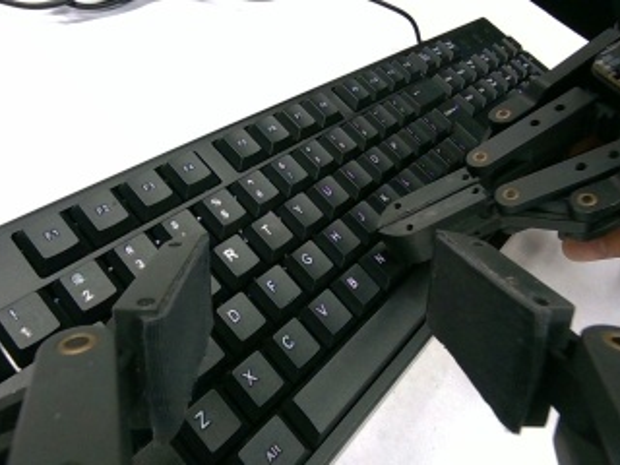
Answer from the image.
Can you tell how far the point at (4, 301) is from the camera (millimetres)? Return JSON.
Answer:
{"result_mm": 122}
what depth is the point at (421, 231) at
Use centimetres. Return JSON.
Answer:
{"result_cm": 16.6}
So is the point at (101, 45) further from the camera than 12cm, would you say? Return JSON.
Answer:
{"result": true}
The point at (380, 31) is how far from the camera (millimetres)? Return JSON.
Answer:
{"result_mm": 327}
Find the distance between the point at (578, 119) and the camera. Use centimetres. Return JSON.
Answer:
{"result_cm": 16.9}
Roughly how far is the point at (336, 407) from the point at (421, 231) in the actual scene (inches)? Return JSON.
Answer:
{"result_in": 2.9}
